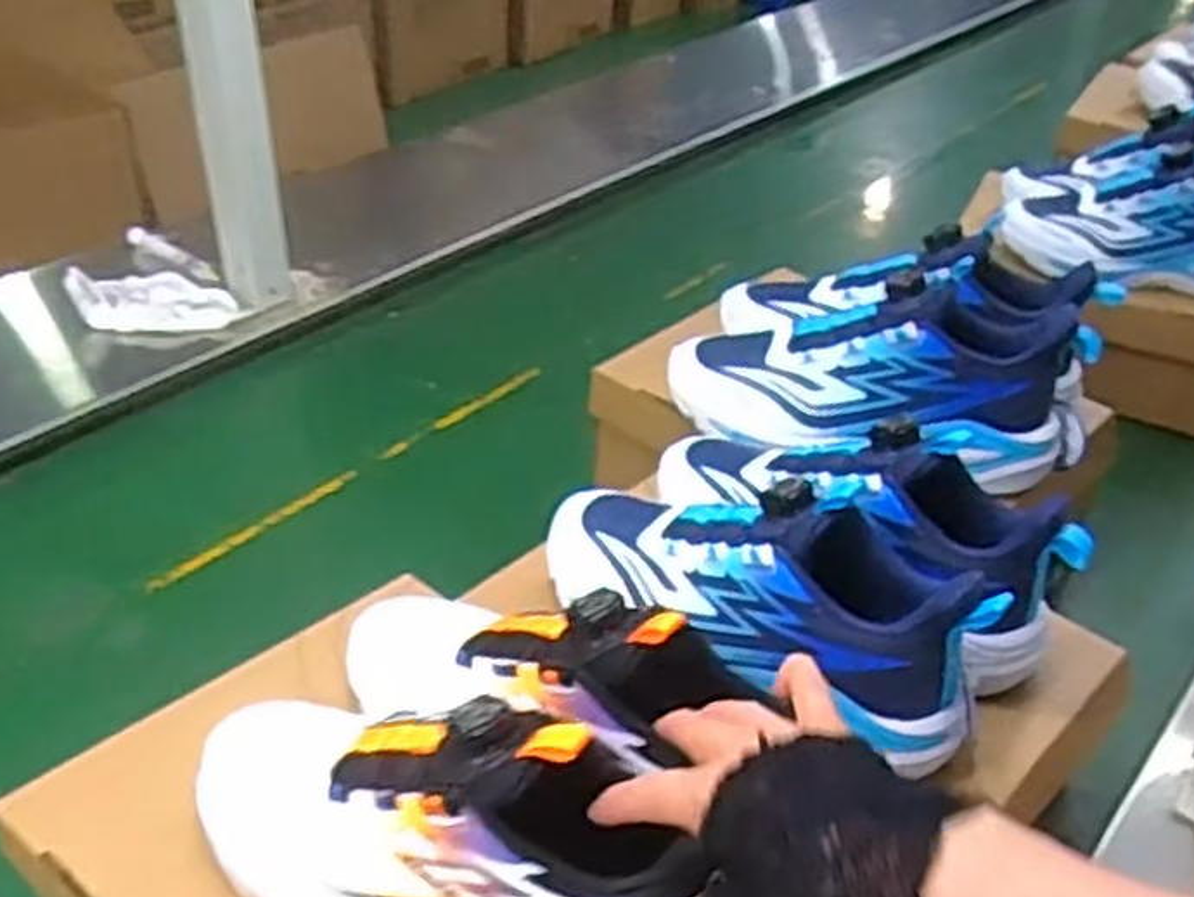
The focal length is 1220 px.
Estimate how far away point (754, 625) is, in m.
0.598
